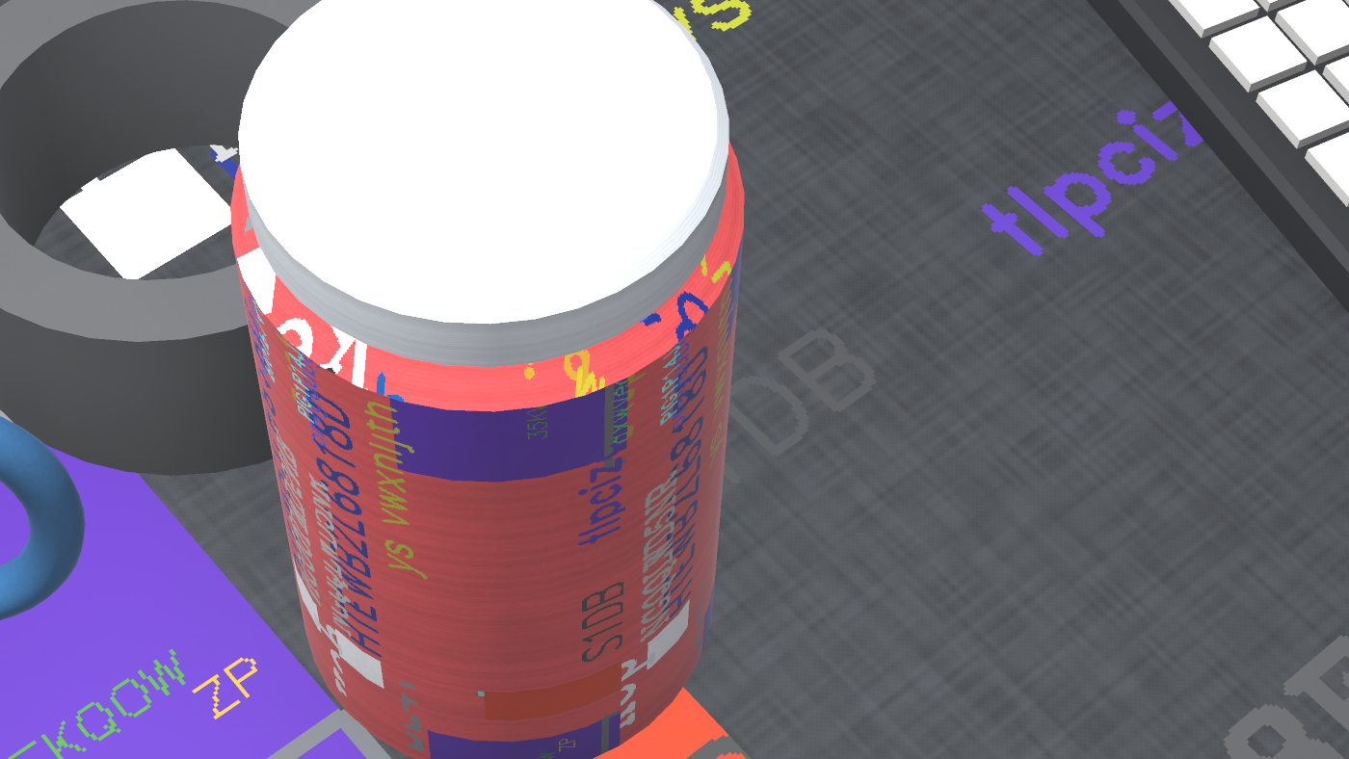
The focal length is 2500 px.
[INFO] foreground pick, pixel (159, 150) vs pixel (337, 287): Pixel (337, 287)
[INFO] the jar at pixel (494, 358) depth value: 15 inches
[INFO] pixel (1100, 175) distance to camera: 23 inches
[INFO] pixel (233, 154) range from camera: 23 inches
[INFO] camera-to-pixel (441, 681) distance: 18 inches
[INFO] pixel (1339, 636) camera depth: 20 inches
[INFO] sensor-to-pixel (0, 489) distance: 21 inches
